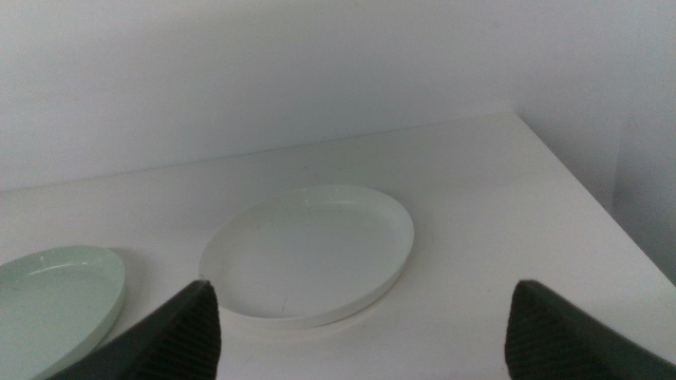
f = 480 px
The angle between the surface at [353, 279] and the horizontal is 0°.
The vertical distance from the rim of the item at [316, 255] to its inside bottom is 1.4 cm.
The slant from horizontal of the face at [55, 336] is 0°.
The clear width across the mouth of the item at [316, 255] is 17.9 cm.
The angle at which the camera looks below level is 28°.
